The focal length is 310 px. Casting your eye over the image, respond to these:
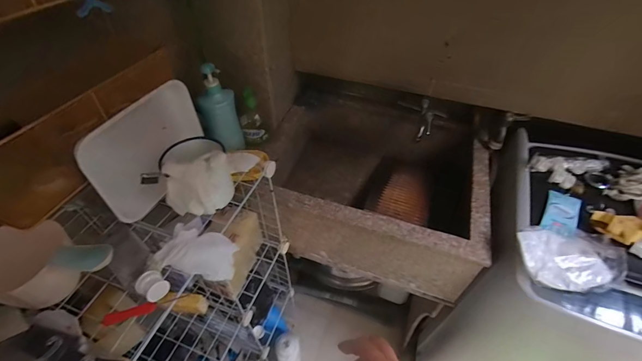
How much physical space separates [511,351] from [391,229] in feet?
2.47

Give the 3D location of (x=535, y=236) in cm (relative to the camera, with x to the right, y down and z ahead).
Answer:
(42.0, 10.9, 60.5)

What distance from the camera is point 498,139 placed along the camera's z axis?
0.85m

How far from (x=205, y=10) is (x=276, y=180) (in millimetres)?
524

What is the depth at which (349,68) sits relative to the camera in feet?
3.04

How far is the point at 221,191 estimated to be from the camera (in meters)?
0.52

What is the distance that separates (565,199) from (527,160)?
13.1cm

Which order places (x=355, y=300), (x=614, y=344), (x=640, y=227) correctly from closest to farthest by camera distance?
(x=640, y=227) < (x=614, y=344) < (x=355, y=300)

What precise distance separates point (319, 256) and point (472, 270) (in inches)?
15.10

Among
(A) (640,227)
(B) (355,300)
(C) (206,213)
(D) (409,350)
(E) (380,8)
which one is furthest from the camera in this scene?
(B) (355,300)

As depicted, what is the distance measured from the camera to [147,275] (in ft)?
1.44

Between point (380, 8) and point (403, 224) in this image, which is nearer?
point (403, 224)

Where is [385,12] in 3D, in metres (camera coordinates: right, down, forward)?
(0.165, -0.430, 0.791)

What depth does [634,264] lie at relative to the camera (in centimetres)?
60.6

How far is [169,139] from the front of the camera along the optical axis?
62.4cm

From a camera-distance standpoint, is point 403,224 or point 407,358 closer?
point 403,224

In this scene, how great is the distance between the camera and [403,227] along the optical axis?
69.2cm

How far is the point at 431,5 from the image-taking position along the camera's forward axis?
73.9 centimetres

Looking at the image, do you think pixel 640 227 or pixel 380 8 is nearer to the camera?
pixel 640 227

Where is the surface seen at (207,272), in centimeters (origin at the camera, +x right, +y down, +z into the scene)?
(-17.6, 14.3, 47.9)

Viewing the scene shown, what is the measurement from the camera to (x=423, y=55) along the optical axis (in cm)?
81.6

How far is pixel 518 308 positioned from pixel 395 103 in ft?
2.53

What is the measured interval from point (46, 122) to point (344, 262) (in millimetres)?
672
